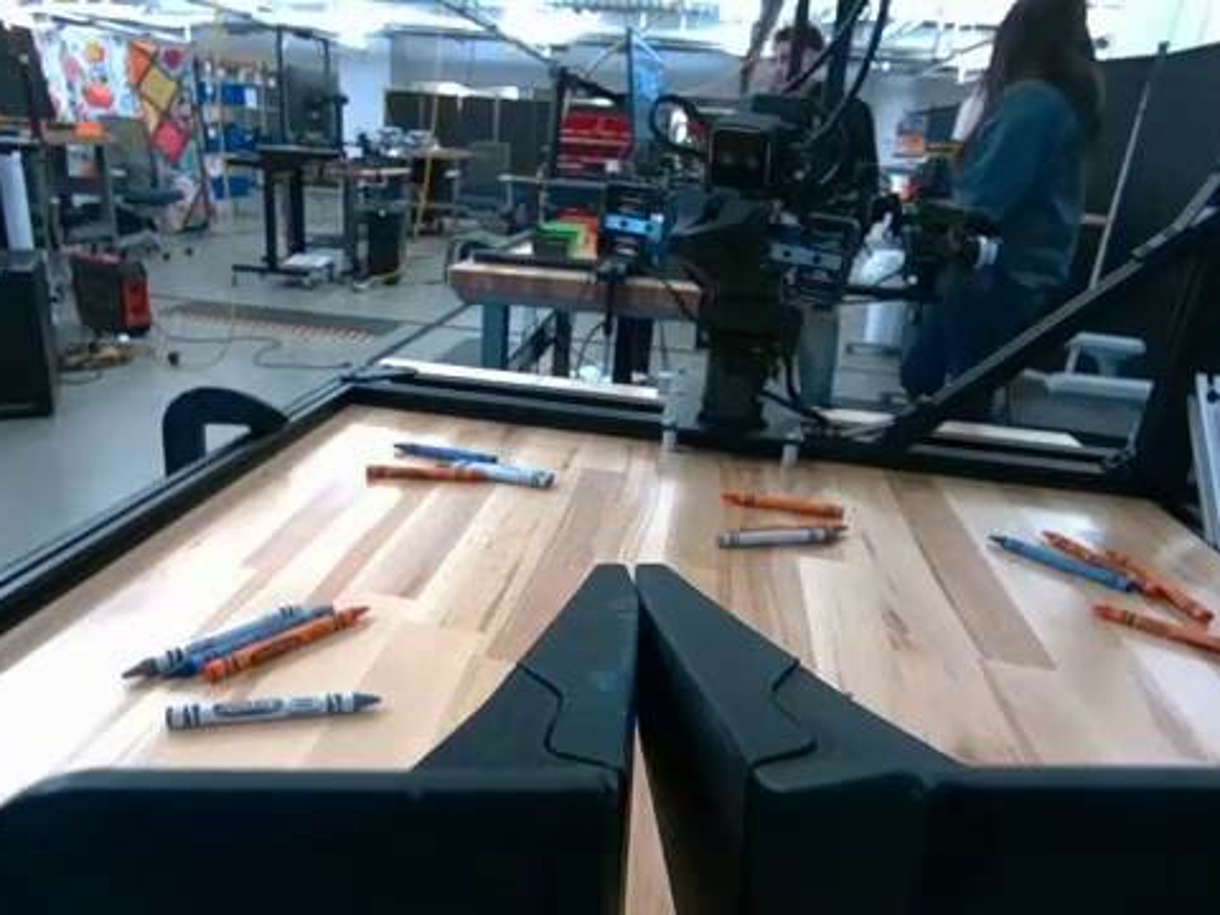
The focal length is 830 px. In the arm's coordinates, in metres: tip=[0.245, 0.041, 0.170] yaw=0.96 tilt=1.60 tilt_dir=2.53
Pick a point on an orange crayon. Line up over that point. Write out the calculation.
Orange crayon: pixel (260, 651)
Spot straight below the gripper: below the picture
Gap right in the picture ≈ -0.152 m
Gap up in the picture ≈ 0.260 m
Picture right, in the arm's axes = (cos(yaw), sin(yaw)) = (cos(0.96), sin(0.96)) = (0.574, 0.819)
Picture up, in the arm's axes = (-sin(yaw), cos(yaw)) = (-0.819, 0.574)
Move = gap right × picture right + gap up × picture up = -0.152 × (0.574, 0.819) + 0.260 × (-0.819, 0.574) = (-0.300, 0.025) m
Target = tip + move = (0.245, 0.041) + (-0.300, 0.025) = (-0.055, 0.066) m
Distance to move = √((-0.300)² + 0.025²) = 0.301 m
Already lined up (within 0.02 m)? 0.301 ≥ 0.02, so no
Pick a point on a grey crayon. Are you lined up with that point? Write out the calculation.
Grey crayon: pixel (293, 613)
Spot straight below the gripper: below the picture
Gap right in the picture ≈ -0.147 m
Gap up in the picture ≈ 0.295 m
Picture right, in the arm's axes = (cos(yaw), sin(yaw)) = (cos(0.96), sin(0.96)) = (0.574, 0.819)
Picture up, in the arm's axes = (-sin(yaw), cos(yaw)) = (-0.819, 0.574)
Move = gap right × picture right + gap up × picture up = -0.147 × (0.574, 0.819) + 0.295 × (-0.819, 0.574) = (-0.326, 0.049) m
Target = tip + move = (0.245, 0.041) + (-0.326, 0.049) = (-0.081, 0.090) m
Distance to move = √((-0.326)² + 0.049²) = 0.330 m
Lined up (within 0.02 m)? 0.330 ≥ 0.02, so no
